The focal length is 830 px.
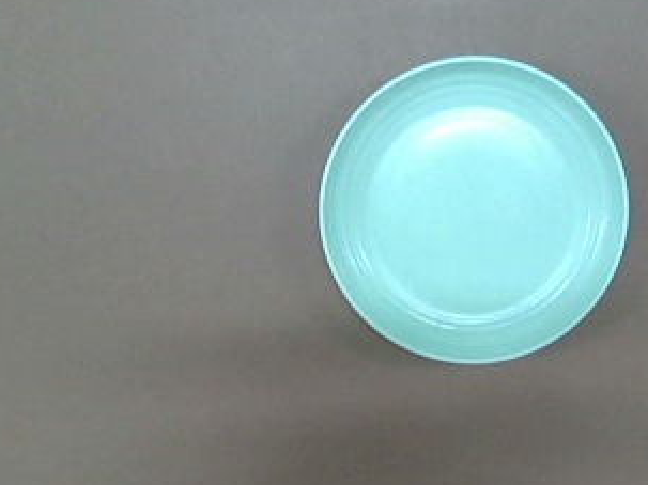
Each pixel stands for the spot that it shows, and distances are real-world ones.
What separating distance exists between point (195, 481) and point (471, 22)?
0.37 meters

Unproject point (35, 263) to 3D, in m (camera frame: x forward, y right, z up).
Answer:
(0.582, -0.195, -0.015)

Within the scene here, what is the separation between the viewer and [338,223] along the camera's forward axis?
540 mm

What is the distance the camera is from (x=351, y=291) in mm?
540

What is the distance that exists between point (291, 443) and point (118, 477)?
0.13m

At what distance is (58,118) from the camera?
0.57 m

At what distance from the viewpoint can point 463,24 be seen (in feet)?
1.75

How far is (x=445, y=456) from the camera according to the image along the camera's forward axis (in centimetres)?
57.1

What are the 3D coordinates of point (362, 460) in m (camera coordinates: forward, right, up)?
(0.577, 0.027, -0.153)

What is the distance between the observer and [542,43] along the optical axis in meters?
0.53

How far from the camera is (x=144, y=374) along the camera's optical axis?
1.917 feet

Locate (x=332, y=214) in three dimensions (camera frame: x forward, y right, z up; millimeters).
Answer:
(536, 6, 18)

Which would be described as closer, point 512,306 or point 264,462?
point 512,306

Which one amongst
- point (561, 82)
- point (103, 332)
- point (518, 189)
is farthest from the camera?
point (103, 332)

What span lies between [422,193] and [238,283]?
0.14 m

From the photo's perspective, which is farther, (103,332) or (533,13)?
(103,332)

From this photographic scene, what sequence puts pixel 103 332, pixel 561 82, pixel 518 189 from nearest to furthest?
pixel 561 82, pixel 518 189, pixel 103 332

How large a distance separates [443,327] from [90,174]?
0.843ft

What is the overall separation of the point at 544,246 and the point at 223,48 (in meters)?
0.25

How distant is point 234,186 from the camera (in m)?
0.56

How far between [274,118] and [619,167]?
0.735ft

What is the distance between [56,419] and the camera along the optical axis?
0.59 meters
